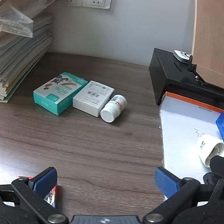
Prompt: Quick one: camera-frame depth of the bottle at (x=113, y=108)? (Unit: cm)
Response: Roughly 31.0 centimetres

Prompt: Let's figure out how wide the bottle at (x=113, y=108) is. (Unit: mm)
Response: Roughly 33 millimetres

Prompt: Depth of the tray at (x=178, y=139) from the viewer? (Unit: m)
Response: Roughly 0.319 metres

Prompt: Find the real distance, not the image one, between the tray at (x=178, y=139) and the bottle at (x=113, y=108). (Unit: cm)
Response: Roughly 14.7 centimetres

